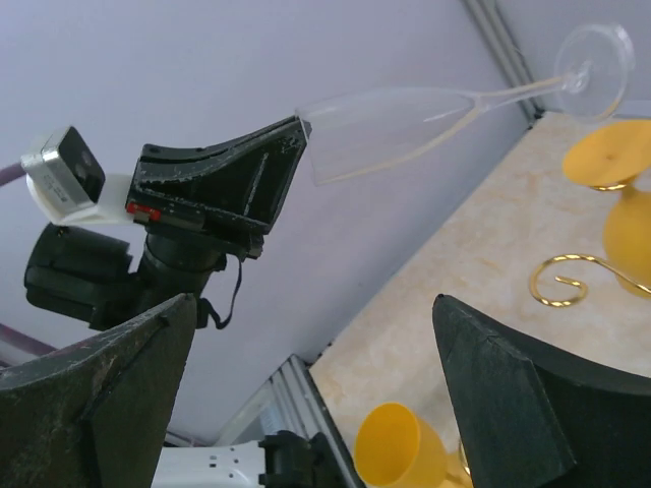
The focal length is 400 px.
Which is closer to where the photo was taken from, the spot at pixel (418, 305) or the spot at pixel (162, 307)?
spot at pixel (162, 307)
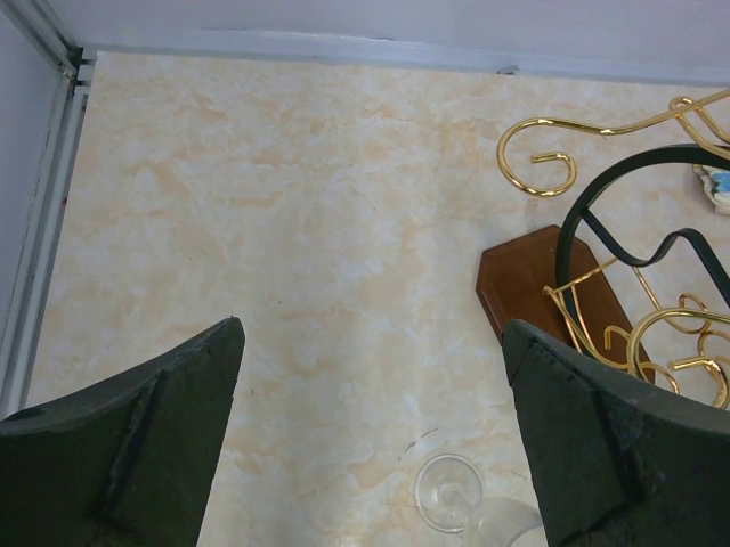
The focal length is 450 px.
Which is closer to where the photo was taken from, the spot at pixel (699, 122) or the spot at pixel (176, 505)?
spot at pixel (176, 505)
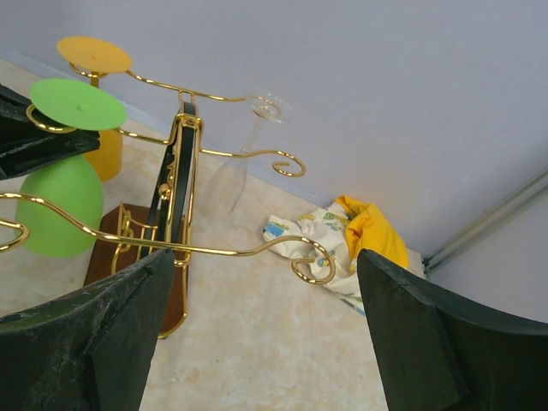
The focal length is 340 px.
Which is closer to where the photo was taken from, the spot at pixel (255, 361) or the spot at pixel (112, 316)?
spot at pixel (112, 316)
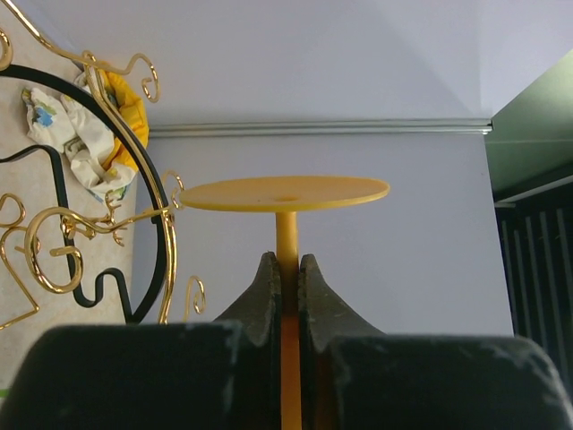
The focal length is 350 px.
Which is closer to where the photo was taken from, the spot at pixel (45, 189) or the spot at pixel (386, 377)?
spot at pixel (386, 377)
